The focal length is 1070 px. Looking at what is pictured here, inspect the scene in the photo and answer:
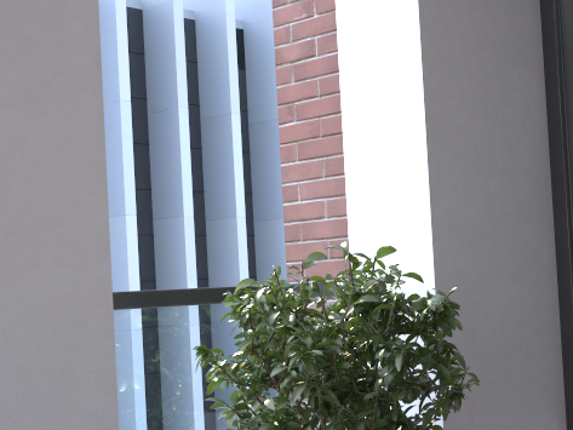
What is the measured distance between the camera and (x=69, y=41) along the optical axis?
8.20ft

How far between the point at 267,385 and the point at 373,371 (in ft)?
1.30

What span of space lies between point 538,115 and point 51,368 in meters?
2.33

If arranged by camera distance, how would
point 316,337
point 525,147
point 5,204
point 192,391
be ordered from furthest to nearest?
1. point 525,147
2. point 192,391
3. point 316,337
4. point 5,204

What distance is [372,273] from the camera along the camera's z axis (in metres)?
2.78

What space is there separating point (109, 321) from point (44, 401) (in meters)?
0.25

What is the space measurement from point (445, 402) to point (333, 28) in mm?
1587

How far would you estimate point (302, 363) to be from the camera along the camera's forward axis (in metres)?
2.63

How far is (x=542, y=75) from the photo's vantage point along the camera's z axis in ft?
13.4

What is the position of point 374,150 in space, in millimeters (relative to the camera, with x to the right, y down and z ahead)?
(299, -216, 3649)

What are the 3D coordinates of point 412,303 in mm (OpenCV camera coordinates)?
(319, 225, 2724)

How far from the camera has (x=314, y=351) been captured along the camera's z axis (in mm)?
2582

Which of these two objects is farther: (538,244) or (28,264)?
(538,244)

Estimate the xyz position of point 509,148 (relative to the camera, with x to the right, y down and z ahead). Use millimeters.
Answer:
(798, -238, 3874)

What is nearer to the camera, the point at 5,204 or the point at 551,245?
the point at 5,204

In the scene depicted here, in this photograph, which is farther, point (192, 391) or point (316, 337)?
point (192, 391)

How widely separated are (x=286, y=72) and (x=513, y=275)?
1.10 m

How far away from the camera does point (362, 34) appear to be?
3.69 m

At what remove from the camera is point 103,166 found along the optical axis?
254 centimetres

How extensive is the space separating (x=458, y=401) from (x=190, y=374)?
81cm

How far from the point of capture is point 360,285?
286 cm

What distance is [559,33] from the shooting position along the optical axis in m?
4.09

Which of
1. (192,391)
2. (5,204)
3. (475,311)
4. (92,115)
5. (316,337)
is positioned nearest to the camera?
(5,204)
